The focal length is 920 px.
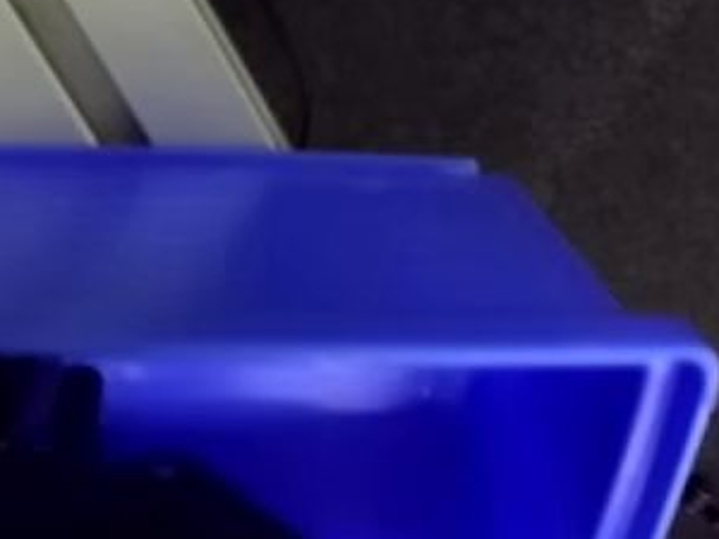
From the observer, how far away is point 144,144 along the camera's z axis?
6.55 inches

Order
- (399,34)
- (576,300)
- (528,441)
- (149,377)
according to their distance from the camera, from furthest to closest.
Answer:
1. (399,34)
2. (149,377)
3. (528,441)
4. (576,300)

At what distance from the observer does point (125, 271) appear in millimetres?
115

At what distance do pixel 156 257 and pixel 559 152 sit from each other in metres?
1.125

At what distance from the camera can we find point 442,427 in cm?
19.5

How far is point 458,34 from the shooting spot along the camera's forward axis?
1.109 m

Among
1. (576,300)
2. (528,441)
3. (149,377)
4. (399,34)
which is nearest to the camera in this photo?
(576,300)

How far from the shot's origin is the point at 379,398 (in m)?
0.192

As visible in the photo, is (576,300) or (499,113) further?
(499,113)

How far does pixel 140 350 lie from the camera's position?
0.099m

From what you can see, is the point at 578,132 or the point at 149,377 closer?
the point at 149,377

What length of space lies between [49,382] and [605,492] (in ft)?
0.304

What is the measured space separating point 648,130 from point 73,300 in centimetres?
119.7

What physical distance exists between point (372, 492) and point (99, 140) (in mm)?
95

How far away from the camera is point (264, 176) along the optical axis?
0.518ft

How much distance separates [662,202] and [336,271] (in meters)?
1.217

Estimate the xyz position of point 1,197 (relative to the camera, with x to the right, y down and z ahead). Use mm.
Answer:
(-56, -12, 136)

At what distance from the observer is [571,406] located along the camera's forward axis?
0.141m

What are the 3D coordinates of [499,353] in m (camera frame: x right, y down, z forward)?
(0.016, 0.010, 0.105)

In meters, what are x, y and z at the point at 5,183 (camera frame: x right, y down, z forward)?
(-0.058, -0.015, 0.143)

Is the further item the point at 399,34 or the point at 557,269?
the point at 399,34

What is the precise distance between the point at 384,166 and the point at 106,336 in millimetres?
79

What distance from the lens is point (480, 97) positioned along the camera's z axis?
114.7 centimetres
